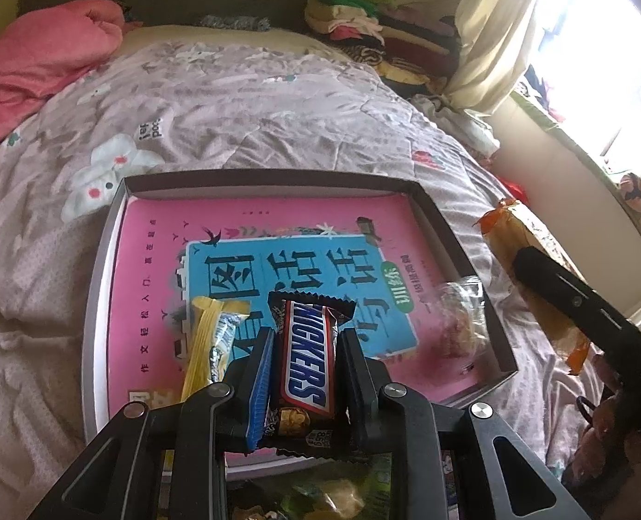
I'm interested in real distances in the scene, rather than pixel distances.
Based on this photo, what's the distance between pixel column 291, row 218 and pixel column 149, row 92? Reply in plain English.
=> The distance from pixel column 291, row 218 to pixel column 149, row 92 is 37.7 centimetres.
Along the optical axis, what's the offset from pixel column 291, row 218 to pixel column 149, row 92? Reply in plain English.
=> Relative to the camera, pixel column 149, row 92 is deeper than pixel column 291, row 218 by 10.5 centimetres.
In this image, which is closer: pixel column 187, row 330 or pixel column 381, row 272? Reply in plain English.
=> Measured from the camera, the closer of pixel column 187, row 330 and pixel column 381, row 272 is pixel column 187, row 330.
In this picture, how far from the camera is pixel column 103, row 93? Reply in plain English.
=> The camera is separated from pixel column 103, row 93 by 34.3 centimetres.
